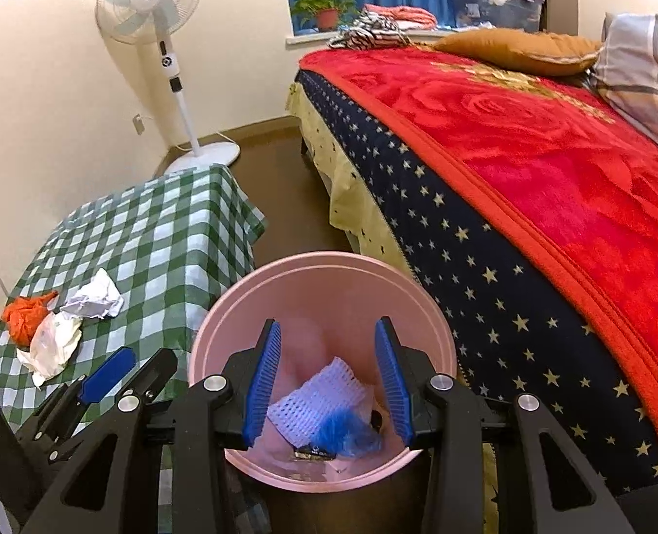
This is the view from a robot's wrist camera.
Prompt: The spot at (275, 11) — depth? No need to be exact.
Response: About 40in

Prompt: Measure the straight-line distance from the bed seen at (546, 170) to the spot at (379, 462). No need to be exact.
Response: About 17in

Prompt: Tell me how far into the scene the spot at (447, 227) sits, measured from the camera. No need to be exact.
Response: About 9in

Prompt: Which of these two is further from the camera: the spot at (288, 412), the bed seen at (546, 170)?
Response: The spot at (288, 412)

